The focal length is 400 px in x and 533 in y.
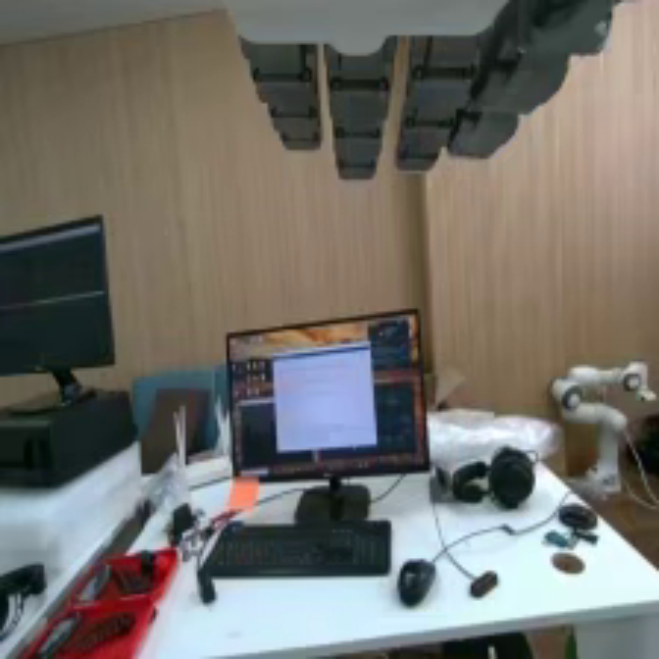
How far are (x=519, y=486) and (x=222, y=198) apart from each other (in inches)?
89.09

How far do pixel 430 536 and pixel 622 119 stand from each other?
2.54 m

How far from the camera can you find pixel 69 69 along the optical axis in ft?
8.66

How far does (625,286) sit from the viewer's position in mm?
2526

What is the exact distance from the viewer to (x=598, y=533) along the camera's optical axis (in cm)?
87.5

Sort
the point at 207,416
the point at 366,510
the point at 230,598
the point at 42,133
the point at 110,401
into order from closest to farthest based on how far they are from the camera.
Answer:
the point at 230,598
the point at 366,510
the point at 110,401
the point at 207,416
the point at 42,133

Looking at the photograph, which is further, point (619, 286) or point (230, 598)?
point (619, 286)

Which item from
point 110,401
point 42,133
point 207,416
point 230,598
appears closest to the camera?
point 230,598

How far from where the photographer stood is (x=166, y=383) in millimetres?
2537

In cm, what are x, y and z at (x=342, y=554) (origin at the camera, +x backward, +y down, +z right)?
(-89.8, 38.2, 2.0)

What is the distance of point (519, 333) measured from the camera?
2486mm

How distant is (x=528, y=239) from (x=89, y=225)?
2.31m

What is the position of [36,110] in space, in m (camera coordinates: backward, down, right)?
(-2.655, -1.090, -1.972)

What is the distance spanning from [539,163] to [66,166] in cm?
306.2

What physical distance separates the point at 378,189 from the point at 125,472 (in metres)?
1.96

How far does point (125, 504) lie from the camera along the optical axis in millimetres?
1233

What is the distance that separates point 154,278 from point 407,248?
1.70 metres

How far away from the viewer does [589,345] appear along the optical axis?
2.53 meters

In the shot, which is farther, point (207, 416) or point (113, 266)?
point (113, 266)

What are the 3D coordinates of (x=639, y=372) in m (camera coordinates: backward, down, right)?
(-2.333, 0.195, 1.788)

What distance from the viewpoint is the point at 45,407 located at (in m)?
1.14

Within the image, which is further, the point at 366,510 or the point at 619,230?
the point at 619,230

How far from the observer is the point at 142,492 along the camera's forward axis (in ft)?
4.34
